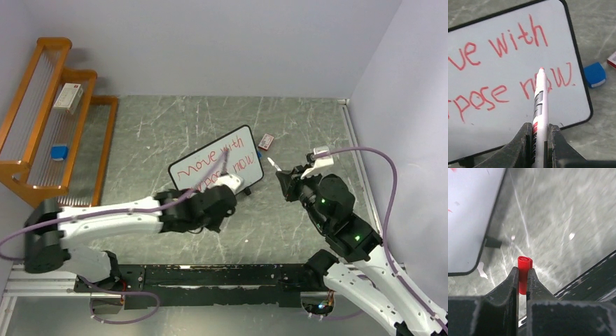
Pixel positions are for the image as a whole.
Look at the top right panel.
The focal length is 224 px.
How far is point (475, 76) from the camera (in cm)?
34.0
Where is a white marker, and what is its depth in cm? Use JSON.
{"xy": [539, 99], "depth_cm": 15.8}
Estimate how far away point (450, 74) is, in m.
0.335
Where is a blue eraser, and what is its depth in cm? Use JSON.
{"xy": [594, 74], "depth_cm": 43.7}
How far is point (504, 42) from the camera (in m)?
0.324
